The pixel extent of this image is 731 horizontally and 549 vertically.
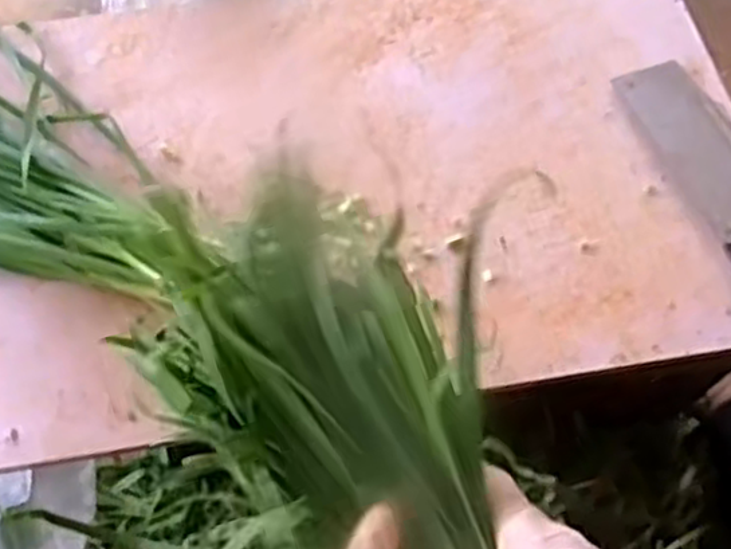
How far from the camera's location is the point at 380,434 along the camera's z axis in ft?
1.55

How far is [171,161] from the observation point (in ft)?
2.50

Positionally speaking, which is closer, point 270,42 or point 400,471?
point 400,471

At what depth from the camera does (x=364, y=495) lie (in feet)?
1.56

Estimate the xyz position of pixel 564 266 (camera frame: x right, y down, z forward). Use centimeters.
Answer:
(15.6, -0.7, 74.0)

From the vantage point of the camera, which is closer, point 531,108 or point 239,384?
point 239,384

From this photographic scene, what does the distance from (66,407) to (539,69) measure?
1.629 ft

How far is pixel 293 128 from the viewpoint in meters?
0.78

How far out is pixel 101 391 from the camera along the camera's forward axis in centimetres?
67.4

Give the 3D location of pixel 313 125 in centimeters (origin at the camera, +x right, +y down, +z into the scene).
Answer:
(-4.4, -12.6, 78.3)

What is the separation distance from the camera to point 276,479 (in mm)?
490

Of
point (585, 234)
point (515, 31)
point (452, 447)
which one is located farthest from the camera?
point (515, 31)

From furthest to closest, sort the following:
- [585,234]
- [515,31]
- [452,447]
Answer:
[515,31] > [585,234] > [452,447]

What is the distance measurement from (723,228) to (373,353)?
0.40 meters

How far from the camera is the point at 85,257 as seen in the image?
2.258ft

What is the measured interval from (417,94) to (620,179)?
184 millimetres

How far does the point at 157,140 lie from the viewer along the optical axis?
2.531 ft

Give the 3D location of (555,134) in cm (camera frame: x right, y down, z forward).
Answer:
(16.1, -11.8, 79.4)

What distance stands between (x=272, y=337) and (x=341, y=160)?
320 mm

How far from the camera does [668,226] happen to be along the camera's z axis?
30.09 inches

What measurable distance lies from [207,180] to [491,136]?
0.797 feet

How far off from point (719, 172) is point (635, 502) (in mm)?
284

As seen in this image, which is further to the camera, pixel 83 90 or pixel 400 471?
pixel 83 90
